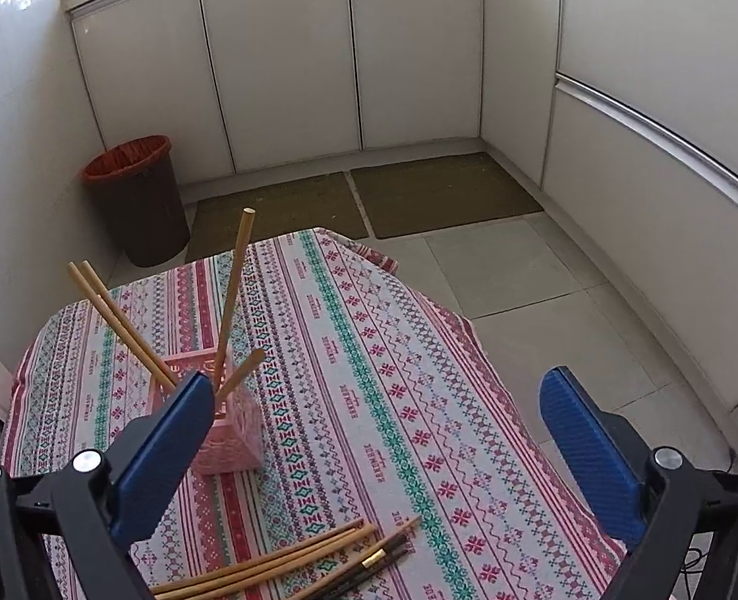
Operator: How far from the camera would you say the spot at pixel (331, 346) is? Tell me briefly.
Robot: Maybe 44.6 centimetres.
Operator: Which is the more distant of the spot at pixel (377, 14) and the spot at pixel (463, 71)? Tell me briefly.
Robot: The spot at pixel (463, 71), I'd say.
Operator: Guess how far the spot at pixel (565, 385) is from the lens. Answer in a sentence.
Robot: That's 9.8 centimetres.
